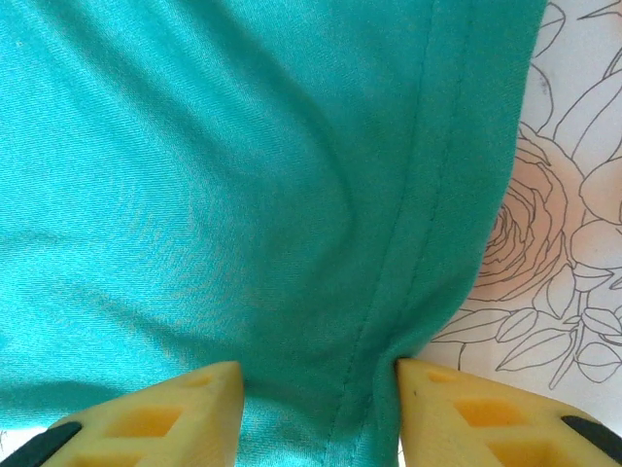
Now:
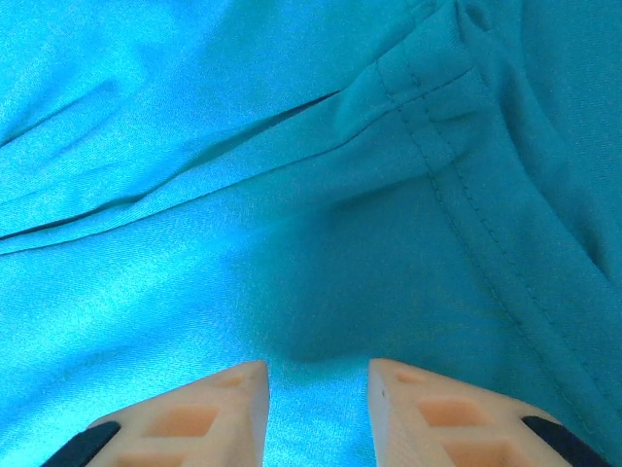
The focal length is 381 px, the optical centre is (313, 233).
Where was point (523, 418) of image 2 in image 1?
on the gripper
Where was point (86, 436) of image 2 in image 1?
on the gripper
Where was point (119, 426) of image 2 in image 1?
on the gripper
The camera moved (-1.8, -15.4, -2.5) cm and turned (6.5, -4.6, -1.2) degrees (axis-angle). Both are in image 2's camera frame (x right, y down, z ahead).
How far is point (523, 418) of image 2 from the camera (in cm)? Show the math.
Match in image 1: it moves with the camera, so can't triangulate
Estimated depth ≈ 6.2 cm
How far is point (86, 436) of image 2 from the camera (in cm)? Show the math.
Match in image 1: it moves with the camera, so can't triangulate
Estimated depth ≈ 5.9 cm
